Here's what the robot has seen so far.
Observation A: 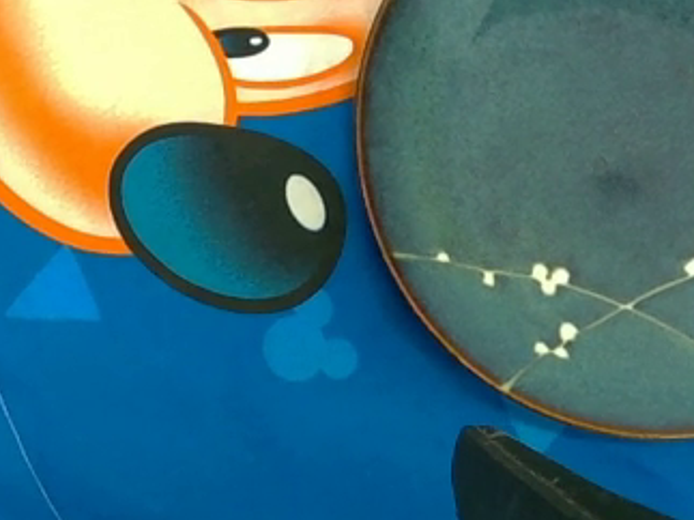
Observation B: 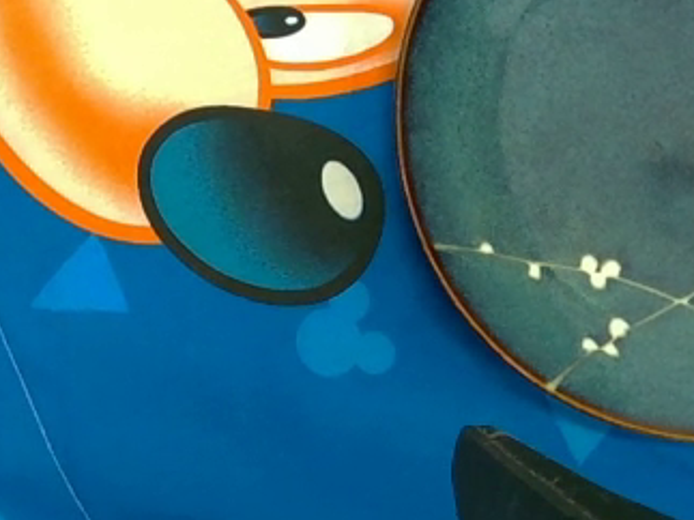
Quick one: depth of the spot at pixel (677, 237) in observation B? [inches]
12.3 inches.

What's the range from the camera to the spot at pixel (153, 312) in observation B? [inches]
11.6 inches.

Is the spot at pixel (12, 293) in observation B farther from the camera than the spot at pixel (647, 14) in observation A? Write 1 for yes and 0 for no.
0

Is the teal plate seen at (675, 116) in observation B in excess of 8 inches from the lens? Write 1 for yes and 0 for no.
1

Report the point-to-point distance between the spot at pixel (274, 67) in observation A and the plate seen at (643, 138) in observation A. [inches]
5.5 inches.

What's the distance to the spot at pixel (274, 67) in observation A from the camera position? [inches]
12.7 inches.

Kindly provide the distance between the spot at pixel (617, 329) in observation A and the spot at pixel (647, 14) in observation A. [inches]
4.7 inches.

